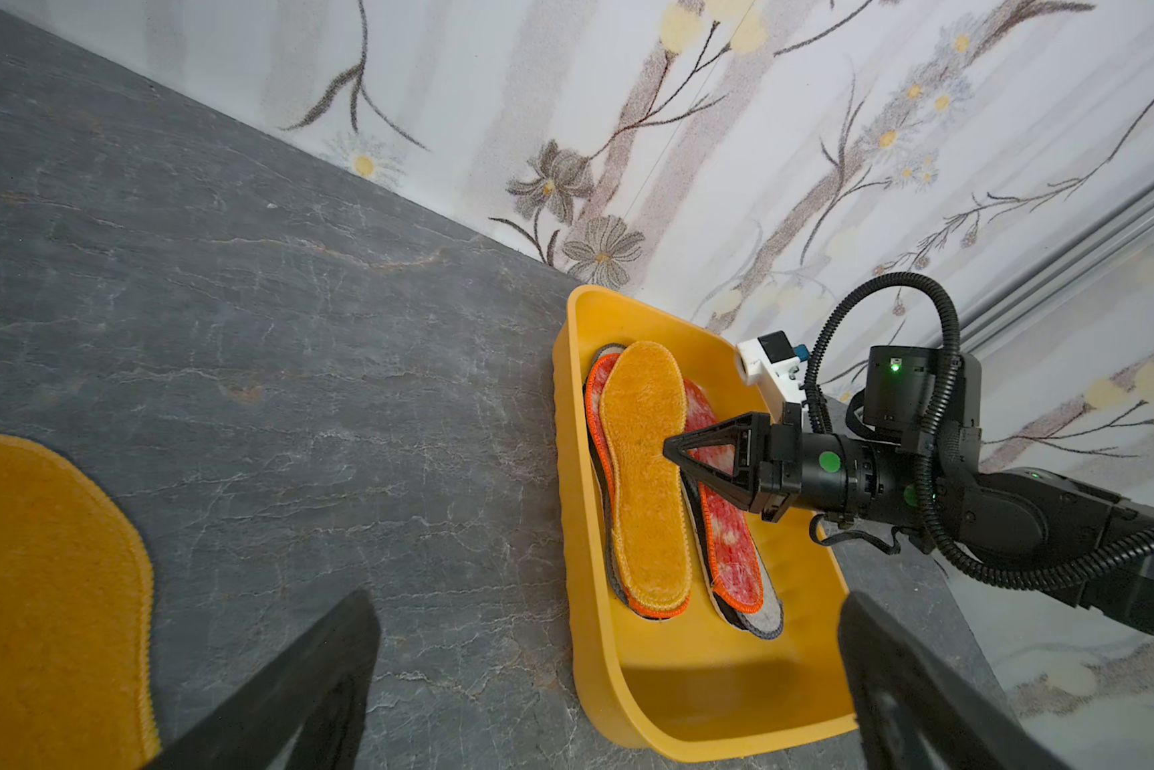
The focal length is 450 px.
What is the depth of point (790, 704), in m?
0.333
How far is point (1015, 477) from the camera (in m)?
0.266
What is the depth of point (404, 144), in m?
0.476
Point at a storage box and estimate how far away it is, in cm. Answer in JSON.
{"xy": [693, 690], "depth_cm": 31.5}
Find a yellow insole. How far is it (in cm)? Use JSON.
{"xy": [87, 662], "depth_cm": 18.4}
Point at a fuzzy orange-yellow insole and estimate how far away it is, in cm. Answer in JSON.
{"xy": [644, 397], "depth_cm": 40.3}
